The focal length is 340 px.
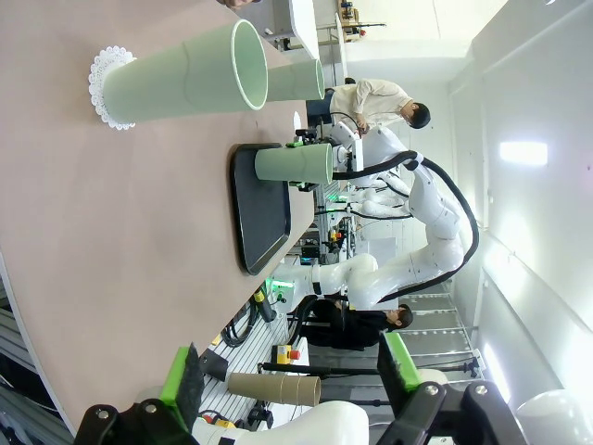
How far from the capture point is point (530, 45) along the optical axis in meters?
2.225

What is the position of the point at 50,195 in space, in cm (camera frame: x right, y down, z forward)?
(-21.5, -2.8, 23.5)

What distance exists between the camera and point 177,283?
1.419 feet

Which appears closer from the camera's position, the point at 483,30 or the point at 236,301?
the point at 236,301

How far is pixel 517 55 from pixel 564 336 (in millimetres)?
2635

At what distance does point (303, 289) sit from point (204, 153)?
0.834m

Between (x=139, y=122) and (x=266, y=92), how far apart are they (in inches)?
6.15

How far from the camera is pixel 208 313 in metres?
0.510

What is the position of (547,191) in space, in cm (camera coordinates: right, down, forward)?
(217.2, -31.0, 233.5)

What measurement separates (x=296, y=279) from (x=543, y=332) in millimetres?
2564

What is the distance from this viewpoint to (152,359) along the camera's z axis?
37.0cm

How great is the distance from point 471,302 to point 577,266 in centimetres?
237.4

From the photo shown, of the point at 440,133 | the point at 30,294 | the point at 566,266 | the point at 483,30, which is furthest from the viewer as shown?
the point at 440,133

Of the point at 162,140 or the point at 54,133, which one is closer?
the point at 54,133

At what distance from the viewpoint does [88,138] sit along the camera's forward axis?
0.273m

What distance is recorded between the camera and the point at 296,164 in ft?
2.170

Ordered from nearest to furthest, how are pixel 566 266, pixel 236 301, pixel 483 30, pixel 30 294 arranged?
pixel 30 294
pixel 236 301
pixel 566 266
pixel 483 30

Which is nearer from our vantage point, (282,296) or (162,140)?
(162,140)

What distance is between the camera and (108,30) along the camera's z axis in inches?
10.74

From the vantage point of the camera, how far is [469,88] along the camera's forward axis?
3.690 m

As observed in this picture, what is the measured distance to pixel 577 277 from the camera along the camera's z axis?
1882 millimetres

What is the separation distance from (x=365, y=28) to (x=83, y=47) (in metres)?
4.179

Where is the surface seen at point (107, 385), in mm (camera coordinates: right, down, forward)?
(-203, 169, 290)
